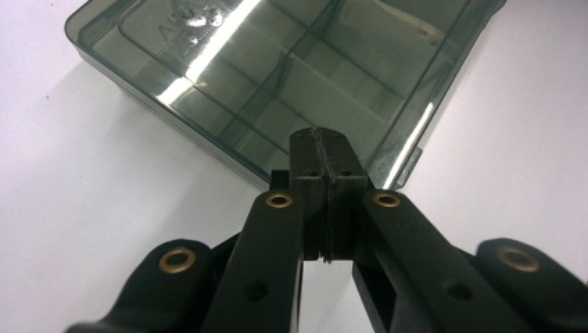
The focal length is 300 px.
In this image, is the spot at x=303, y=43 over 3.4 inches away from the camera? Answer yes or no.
Yes.
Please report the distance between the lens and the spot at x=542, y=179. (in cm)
18.7
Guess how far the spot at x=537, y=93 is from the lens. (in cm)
20.3
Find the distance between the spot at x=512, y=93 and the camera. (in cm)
19.8
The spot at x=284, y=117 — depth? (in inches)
6.3
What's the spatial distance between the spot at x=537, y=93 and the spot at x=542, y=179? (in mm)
61
